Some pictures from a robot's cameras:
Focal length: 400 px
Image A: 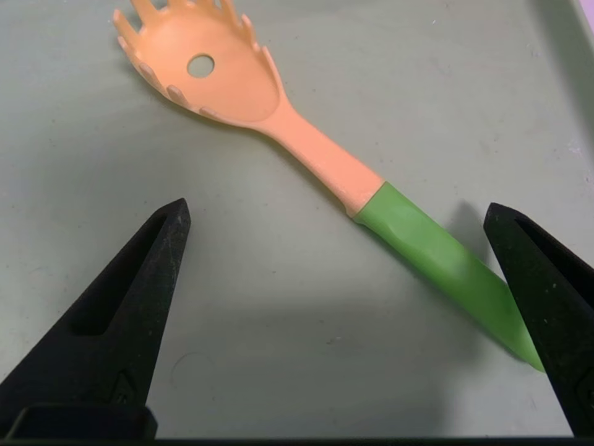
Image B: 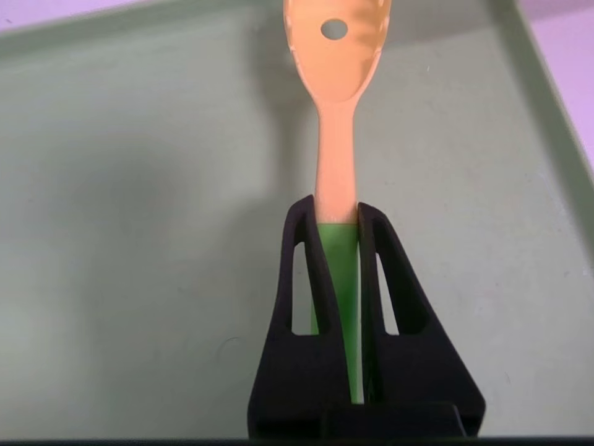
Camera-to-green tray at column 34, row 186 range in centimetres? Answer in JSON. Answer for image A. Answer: {"estimate_cm": 13.5}
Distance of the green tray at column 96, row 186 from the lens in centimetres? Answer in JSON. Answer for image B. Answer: {"estimate_cm": 17.0}
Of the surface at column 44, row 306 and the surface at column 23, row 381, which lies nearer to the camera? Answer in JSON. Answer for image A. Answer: {"estimate": "surface at column 23, row 381"}
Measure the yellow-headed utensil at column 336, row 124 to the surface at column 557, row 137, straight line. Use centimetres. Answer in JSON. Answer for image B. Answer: {"estimate_cm": 10.6}
